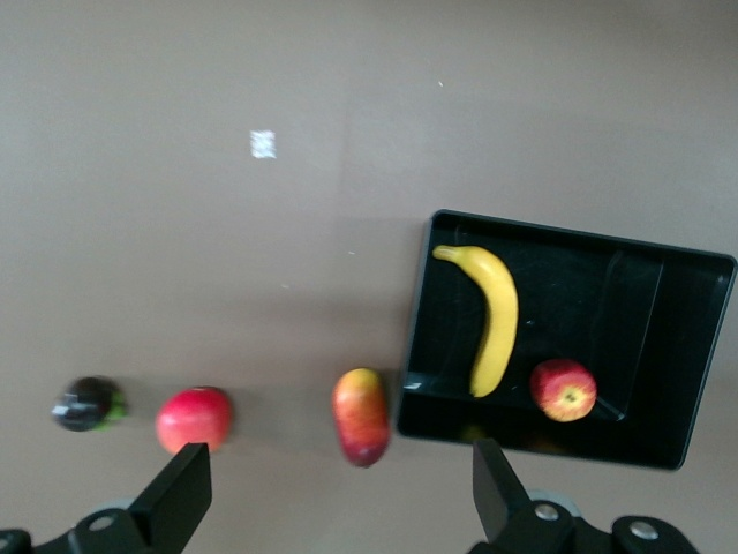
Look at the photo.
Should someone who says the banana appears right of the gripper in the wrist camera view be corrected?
no
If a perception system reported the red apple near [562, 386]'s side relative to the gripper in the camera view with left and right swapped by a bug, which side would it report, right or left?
left
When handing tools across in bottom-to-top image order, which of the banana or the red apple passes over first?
the red apple
